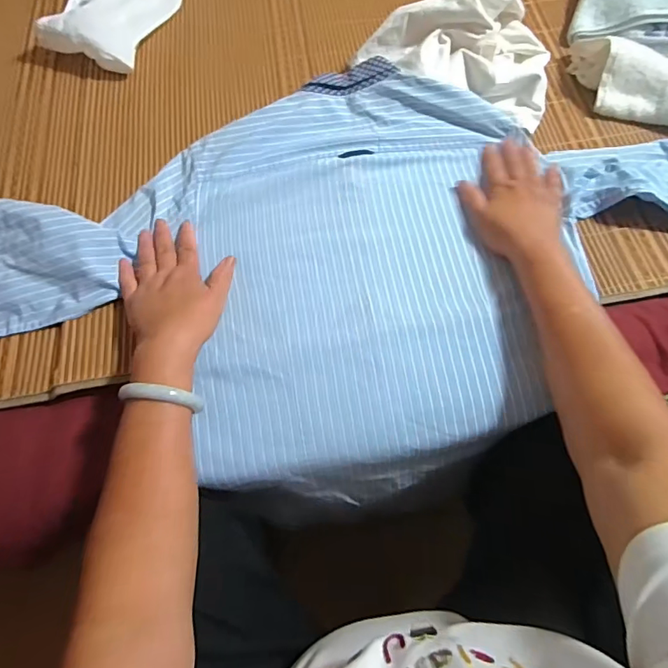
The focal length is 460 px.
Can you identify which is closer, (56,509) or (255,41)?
(56,509)

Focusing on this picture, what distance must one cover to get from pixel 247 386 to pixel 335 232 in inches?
7.93

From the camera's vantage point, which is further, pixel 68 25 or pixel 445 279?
pixel 68 25

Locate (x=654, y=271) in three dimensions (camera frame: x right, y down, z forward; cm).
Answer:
(35.3, -7.1, 49.9)

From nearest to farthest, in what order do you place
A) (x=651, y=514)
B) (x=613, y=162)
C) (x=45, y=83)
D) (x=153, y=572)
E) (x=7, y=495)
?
(x=651, y=514) < (x=153, y=572) < (x=7, y=495) < (x=613, y=162) < (x=45, y=83)

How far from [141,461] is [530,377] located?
373 millimetres

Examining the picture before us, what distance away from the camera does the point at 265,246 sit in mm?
531

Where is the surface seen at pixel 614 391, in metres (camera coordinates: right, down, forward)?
(0.231, 0.045, 0.381)

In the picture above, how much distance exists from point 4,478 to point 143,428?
0.162 m

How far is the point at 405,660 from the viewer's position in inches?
13.19

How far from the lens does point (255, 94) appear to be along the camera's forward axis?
24.91 inches

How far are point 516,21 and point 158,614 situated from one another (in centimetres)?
74.9

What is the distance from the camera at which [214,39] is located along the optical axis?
648mm

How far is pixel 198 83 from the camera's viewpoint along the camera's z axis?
0.637 m

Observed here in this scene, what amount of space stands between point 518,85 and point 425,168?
16.1cm

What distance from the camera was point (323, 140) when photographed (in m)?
0.566

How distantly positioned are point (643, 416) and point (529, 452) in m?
0.270

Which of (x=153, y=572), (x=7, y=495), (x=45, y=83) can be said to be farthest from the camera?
(x=45, y=83)

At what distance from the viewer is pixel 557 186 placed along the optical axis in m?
0.536

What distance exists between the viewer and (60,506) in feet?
1.543

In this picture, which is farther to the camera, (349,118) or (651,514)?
(349,118)

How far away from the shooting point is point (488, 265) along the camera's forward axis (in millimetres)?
516

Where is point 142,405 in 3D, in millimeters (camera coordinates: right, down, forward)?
(-165, 59, 410)
